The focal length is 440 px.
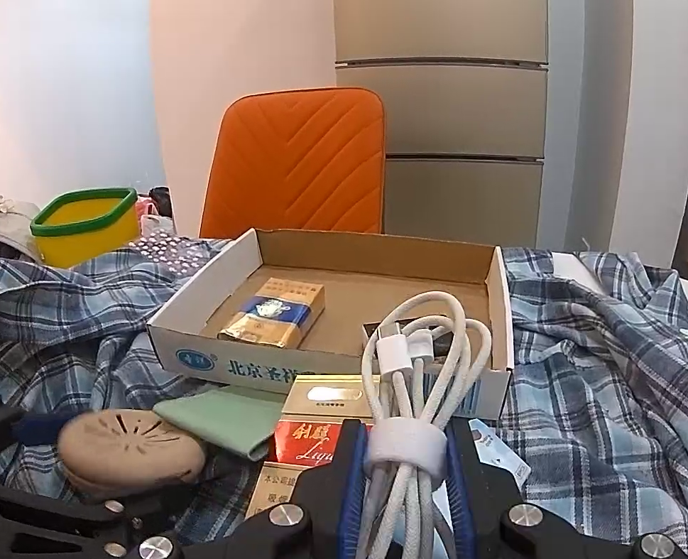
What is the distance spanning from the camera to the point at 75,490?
20.7 cm

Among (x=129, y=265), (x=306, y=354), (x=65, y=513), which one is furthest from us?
(x=129, y=265)

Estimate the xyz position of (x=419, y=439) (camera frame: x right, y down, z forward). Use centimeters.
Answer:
(1.8, 3.9, 10.1)

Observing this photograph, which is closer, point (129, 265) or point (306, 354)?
point (306, 354)

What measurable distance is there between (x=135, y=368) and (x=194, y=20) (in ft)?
5.481

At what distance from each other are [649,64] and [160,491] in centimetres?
129.4

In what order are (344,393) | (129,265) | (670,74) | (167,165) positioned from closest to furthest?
(344,393)
(129,265)
(670,74)
(167,165)

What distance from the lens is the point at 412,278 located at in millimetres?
403

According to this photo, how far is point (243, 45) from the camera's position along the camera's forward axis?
147.6 centimetres

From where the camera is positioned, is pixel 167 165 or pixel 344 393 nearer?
pixel 344 393

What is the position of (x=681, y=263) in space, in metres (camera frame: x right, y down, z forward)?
(1.114, -0.082, 1.139)

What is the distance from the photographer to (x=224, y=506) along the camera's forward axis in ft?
0.666

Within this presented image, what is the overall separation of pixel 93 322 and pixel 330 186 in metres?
0.451

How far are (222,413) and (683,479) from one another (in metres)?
0.261

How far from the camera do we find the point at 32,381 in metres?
0.268

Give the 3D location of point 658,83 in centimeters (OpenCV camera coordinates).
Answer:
(80.8, -55.6, 85.5)

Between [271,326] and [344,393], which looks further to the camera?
[271,326]

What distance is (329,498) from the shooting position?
0.082 metres

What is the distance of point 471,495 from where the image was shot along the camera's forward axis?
0.078 metres

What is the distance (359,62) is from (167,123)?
1.071 metres

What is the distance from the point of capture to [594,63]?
1.138 meters

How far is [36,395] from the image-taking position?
26.4 centimetres

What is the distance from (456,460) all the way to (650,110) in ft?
4.037
